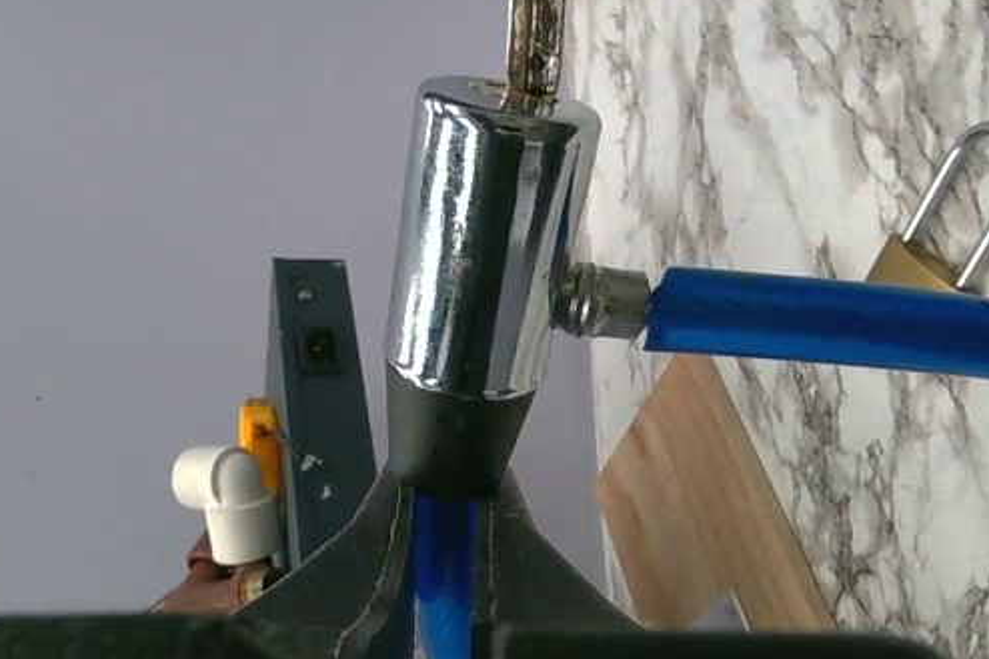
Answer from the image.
Query: will need to grip the chrome cylinder at (499, 163), how wide is it
Answer in a sentence.
Result: For the chrome cylinder at (499, 163), the width is 2.4cm.
Query: What's the end-to-end length of the chrome cylinder at (499, 163)? Answer in a sentence.
Result: The actual length of the chrome cylinder at (499, 163) is close to 4.1cm.
Query: Which lies at the greater depth: the chrome cylinder at (499, 163) or the brass padlock at (905, 263)? Answer in a sentence.
Result: Between the chrome cylinder at (499, 163) and the brass padlock at (905, 263), the object deeper in the scene is the brass padlock.
Query: Checking: how far is the chrome cylinder at (499, 163) from the wooden board at (699, 529)? Answer in a sentence.
Result: The wooden board at (699, 529) lies at a distance from the chrome cylinder at (499, 163) of about 52.3cm.
Query: What's the distance to the wooden board at (699, 529) from the camera position? Answer in a sentence.
Result: From the lens, the wooden board at (699, 529) is about 58.0cm away.
